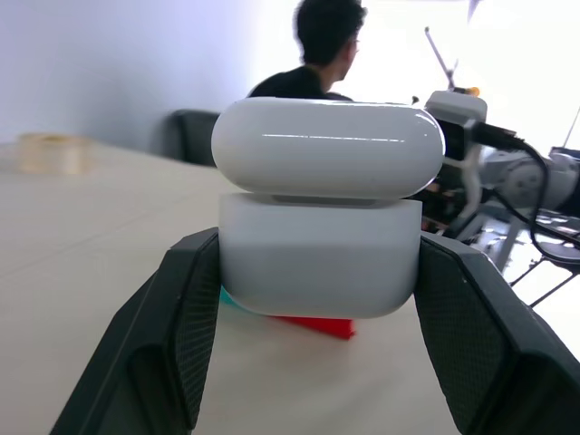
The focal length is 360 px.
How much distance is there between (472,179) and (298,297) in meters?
0.243

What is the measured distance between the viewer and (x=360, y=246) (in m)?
0.085

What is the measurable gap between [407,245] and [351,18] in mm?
1070

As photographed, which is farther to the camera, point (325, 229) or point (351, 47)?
point (351, 47)

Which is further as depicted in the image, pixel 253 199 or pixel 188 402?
pixel 253 199

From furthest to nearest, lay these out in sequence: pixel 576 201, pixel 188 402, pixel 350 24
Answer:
pixel 350 24 → pixel 576 201 → pixel 188 402

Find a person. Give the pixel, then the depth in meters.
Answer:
[312, 55], 1.019 meters

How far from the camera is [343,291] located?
87 mm

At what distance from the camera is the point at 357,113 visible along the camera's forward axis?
81 mm

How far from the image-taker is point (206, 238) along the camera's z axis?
8.7 cm

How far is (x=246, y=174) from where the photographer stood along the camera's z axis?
0.081 meters

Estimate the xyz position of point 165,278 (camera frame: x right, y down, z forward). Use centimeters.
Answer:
(-2.4, 1.1, 6.9)

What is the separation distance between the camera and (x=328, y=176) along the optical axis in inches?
3.17

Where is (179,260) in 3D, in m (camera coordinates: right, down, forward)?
(-0.023, 0.009, 0.075)

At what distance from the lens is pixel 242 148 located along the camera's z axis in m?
0.078

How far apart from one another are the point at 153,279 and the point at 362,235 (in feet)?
0.155

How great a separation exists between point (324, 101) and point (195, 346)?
60mm

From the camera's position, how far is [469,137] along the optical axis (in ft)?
0.809

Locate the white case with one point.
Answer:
[320, 257]
